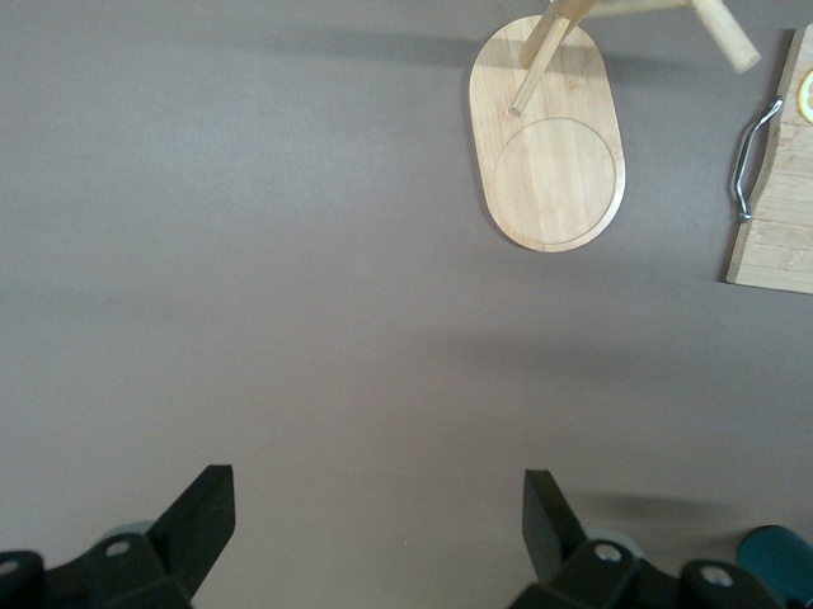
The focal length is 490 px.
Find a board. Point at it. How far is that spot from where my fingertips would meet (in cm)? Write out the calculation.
Where the fingertips would meet: at (379, 495), depth ~ 16.4 cm
Board: at (551, 161), depth ~ 47.8 cm
Ahead = object depth - fingertip depth = 47.8 - 16.4 = 31.4 cm
Right of the fingertips ~ 14.8 cm
Down from the fingertips ~ -20.7 cm
Straight-line distance = sqrt(ahead**2 + right**2 + down**2) = sqrt(31.4**2 + 14.8**2 + (-20.7)**2) = 40.4 cm
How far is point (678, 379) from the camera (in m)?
0.532
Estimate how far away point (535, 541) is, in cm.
13.7
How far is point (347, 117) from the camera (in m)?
0.483
